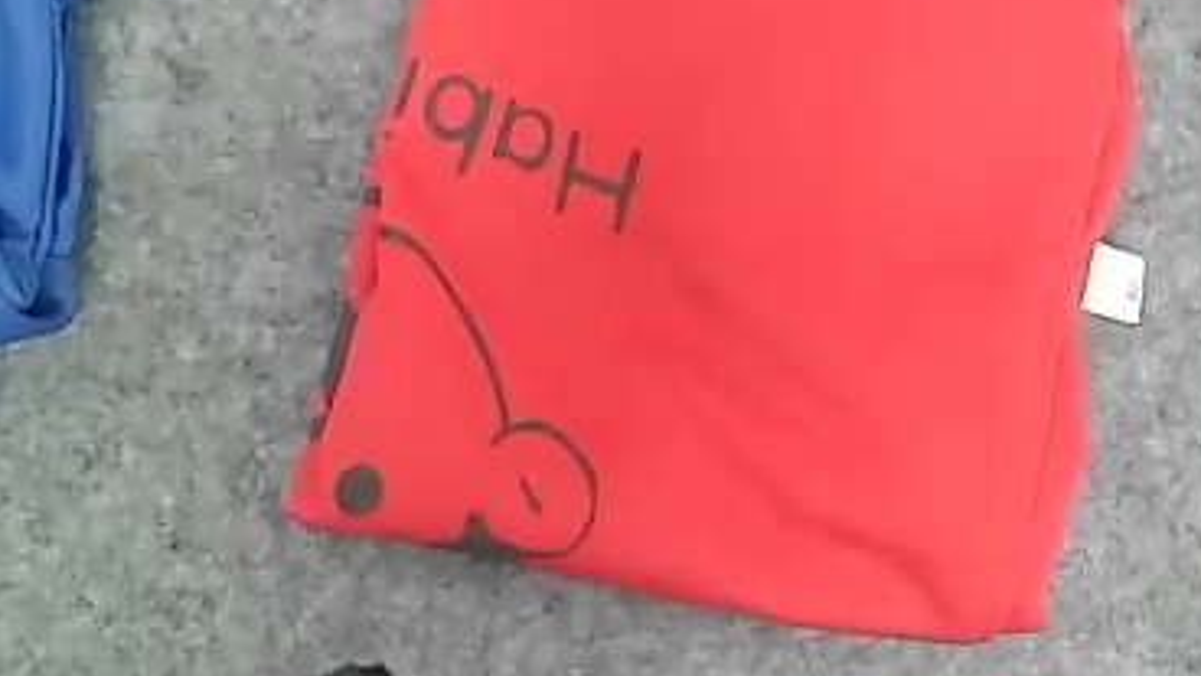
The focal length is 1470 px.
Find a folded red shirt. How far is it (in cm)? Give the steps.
Pixel: (745, 177)
Edges: (399, 90), (1092, 263)
Size in the image = √((1092 - 399)² + (263 - 90)²) = 714 px
Actual size ≈ 14.3 cm
Distance = focal length × actual size / size in the image = 1470 × 14.3 / 714 = 29.4 cm
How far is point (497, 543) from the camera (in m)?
0.281
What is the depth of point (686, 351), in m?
0.291
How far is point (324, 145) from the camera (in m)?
0.295
